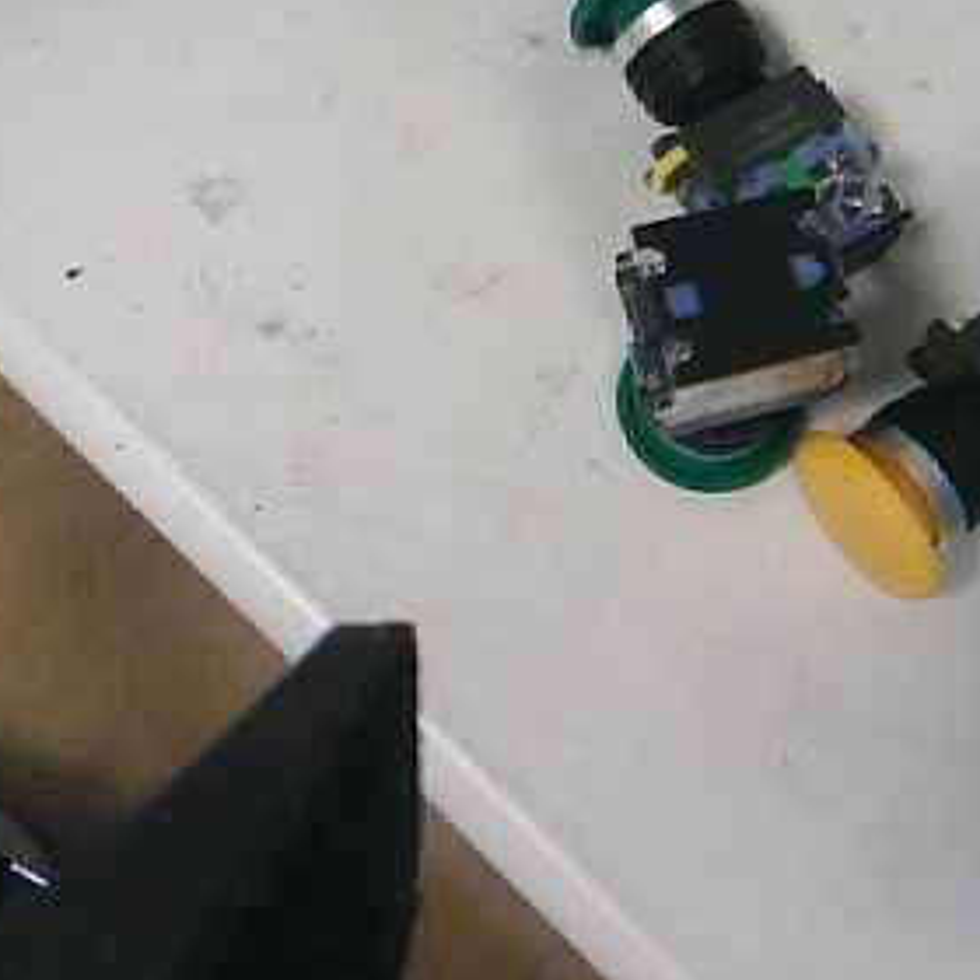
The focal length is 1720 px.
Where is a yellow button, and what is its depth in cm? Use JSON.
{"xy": [876, 512], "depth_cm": 31.9}
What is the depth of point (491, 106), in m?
0.366
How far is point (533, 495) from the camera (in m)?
0.343
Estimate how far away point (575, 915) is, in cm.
32.2
